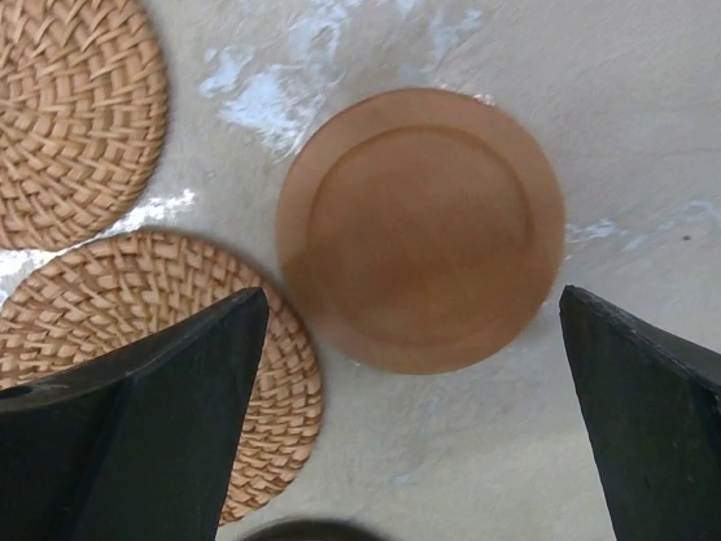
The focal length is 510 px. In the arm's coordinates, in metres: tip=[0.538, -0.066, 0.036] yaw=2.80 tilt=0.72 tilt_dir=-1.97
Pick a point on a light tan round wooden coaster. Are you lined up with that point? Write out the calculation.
Light tan round wooden coaster: pixel (423, 216)
Spot straight below the gripper: (411, 286)
Error right in the picture ≈ 0.005 m
Error up in the picture ≈ 0.023 m
Picture right, in the arm's axes = (cos(yaw), sin(yaw)) = (cos(2.80), sin(2.80)) = (-0.942, 0.335)
Picture up, in the arm's axes = (-sin(yaw), cos(yaw)) = (-0.335, -0.942)
Move = error right * picture right + error up * picture up = 0.005 * (-0.942, 0.335) + 0.023 * (-0.335, -0.942) = (-0.012, -0.020) m
New position = tip + move = (0.538, -0.066) + (-0.012, -0.020) = (0.526, -0.086) m
Length of the move = sqrt((-0.012)^2 + (-0.020)^2) = 0.023 m
Lined up (within 0.02 m)? 0.023 >= 0.02, so no
